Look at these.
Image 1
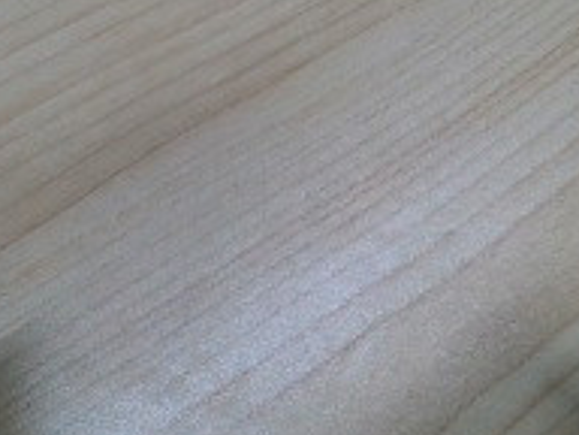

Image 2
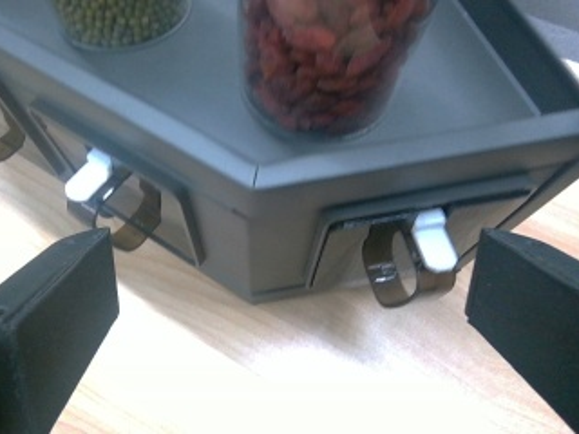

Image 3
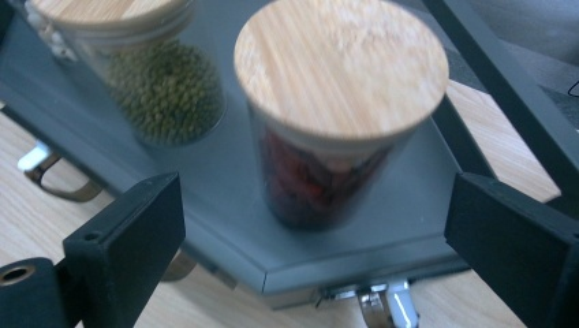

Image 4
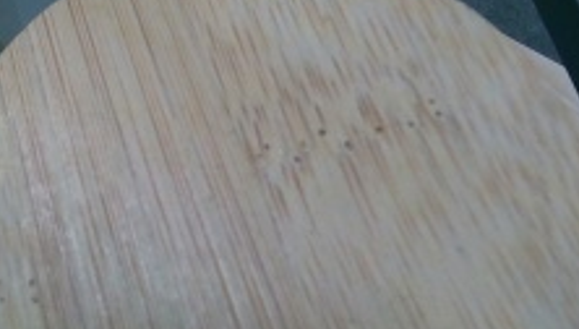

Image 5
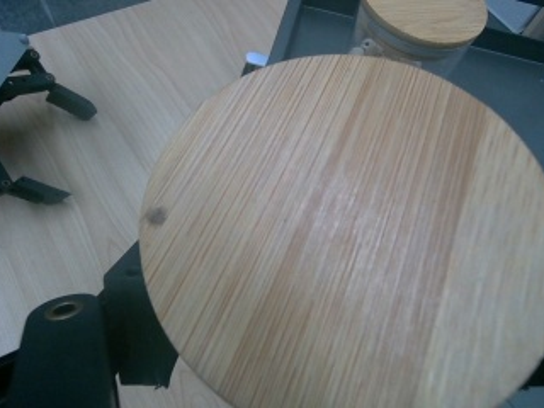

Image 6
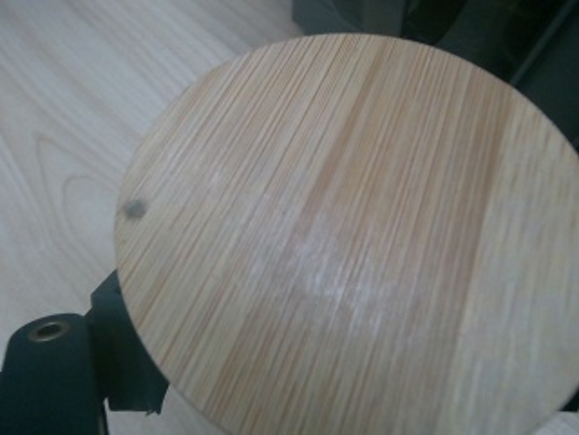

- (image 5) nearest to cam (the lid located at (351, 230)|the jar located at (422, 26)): the lid
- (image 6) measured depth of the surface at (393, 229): 2.7 inches
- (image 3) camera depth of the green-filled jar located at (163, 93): 5.9 inches
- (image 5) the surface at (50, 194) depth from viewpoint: 12.6 inches
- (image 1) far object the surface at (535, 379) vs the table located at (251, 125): the table located at (251, 125)
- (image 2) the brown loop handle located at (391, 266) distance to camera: 8.0 inches
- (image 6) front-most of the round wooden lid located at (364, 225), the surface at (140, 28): the round wooden lid located at (364, 225)
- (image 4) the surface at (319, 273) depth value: 2.4 inches
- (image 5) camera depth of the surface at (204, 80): 16.5 inches
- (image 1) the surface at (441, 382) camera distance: 4.6 inches
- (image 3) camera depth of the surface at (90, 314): 2.4 inches
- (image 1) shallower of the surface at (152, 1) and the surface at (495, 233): the surface at (495, 233)
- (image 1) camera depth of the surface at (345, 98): 5.8 inches
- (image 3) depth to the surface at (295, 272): 4.8 inches
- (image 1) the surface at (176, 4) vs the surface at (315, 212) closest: the surface at (315, 212)
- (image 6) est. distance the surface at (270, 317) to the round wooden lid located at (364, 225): 0.9 inches
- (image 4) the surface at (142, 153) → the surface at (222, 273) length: 0.7 inches
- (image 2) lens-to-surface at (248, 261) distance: 6.7 inches
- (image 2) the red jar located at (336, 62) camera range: 5.0 inches
